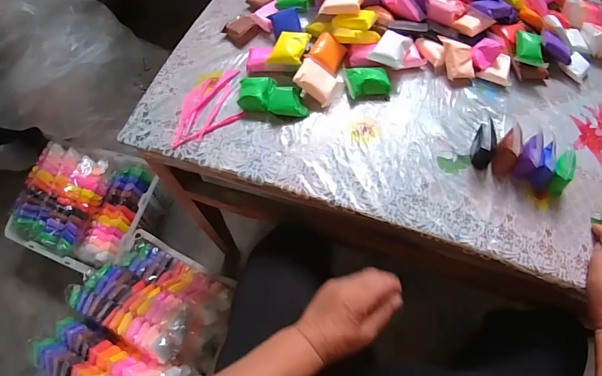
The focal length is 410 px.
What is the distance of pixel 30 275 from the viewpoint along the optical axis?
3.657ft

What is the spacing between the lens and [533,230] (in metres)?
0.451

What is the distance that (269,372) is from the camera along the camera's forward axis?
36.7cm

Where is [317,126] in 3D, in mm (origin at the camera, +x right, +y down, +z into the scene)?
(22, -82, 533)

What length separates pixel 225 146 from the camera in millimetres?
534

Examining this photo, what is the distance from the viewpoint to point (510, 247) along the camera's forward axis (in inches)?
17.40

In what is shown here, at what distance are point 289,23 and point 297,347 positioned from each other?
17.97 inches

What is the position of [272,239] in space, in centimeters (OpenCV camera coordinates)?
(-4.6, 8.3, 65.3)

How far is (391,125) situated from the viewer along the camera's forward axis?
20.77 inches

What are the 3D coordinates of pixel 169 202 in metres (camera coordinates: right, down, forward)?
(-0.390, 0.038, 1.167)

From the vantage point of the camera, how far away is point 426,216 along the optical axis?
46.7cm

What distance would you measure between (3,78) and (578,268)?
140.3cm

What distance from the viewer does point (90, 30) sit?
3.328ft

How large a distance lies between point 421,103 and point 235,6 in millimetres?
375

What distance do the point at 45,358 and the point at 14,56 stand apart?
83.6 cm

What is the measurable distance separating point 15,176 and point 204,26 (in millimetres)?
1096

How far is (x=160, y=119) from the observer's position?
566mm
